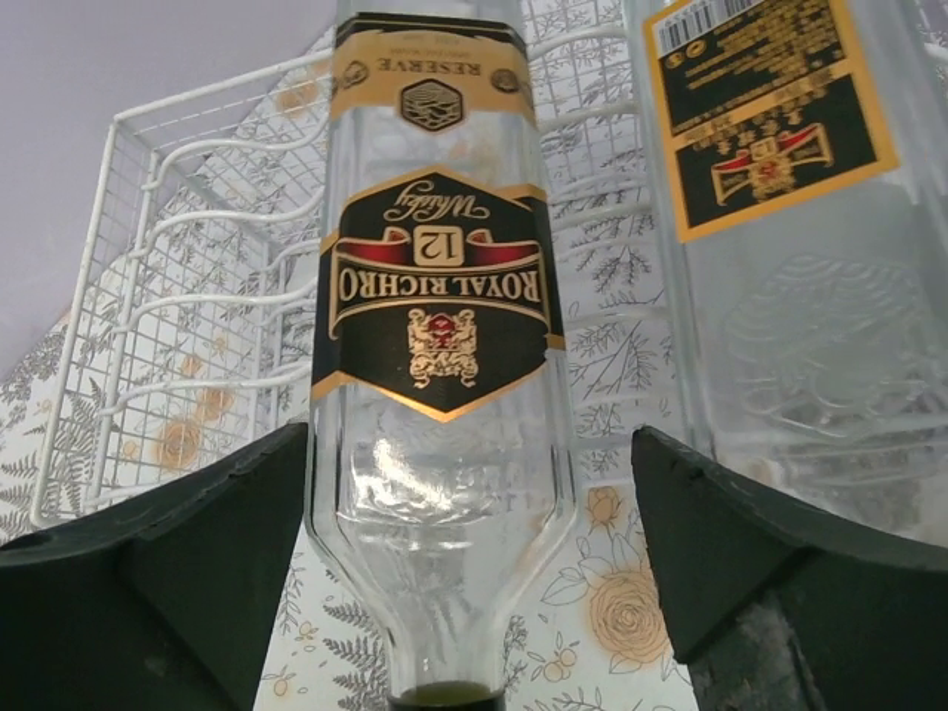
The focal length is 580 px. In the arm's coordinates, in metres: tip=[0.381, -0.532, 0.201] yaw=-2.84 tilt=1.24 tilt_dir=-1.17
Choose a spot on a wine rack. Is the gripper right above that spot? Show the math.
Wine rack: at (178, 282)
Spot straight below the gripper: (468, 435)
Gap right in the image ≈ -0.294 m
Gap up in the image ≈ 0.177 m
Image right, in the arm's axes = (cos(yaw), sin(yaw)) = (cos(-2.84), sin(-2.84)) = (-0.955, -0.297)
Image up, in the arm's axes = (-sin(yaw), cos(yaw)) = (0.297, -0.955)
Move = gap right × image right + gap up × image up = -0.294 × (-0.955, -0.297) + 0.177 × (0.297, -0.955) = (0.333, -0.082) m
Target = tip + move = (0.381, -0.532) + (0.333, -0.082) = (0.714, -0.614) m
Length of the move = √(0.333² + (-0.082)²) = 0.343 m
Lined up (within 0.02 m)? 0.343 ≥ 0.02, so no
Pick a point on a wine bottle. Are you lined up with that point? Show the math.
Wine bottle: at (437, 296)
Spot straight below the gripper: (468, 435)
Gap right in the image ≈ -0.003 m
Gap up in the image ≈ 0.030 m
Image right, in the arm's axes = (cos(yaw), sin(yaw)) = (cos(-2.84), sin(-2.84)) = (-0.955, -0.297)
Image up, in the arm's axes = (-sin(yaw), cos(yaw)) = (0.297, -0.955)
Move = gap right × image right + gap up × image up = -0.003 × (-0.955, -0.297) + 0.030 × (0.297, -0.955) = (0.012, -0.028) m
Target = tip + move = (0.381, -0.532) + (0.012, -0.028) = (0.393, -0.560) m
Length of the move = √(0.012² + (-0.028)²) = 0.030 m
Lined up (within 0.02 m)? 0.030 ≥ 0.02, so no
